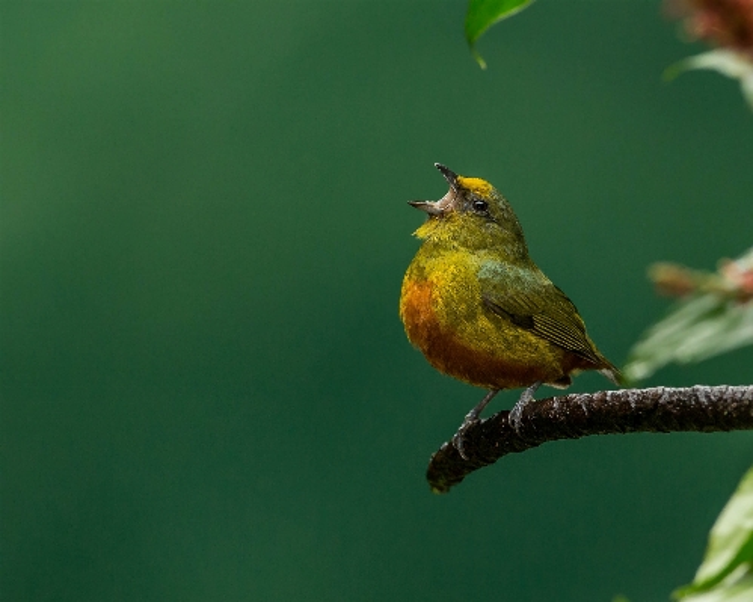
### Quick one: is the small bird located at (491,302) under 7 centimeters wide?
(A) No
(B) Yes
B

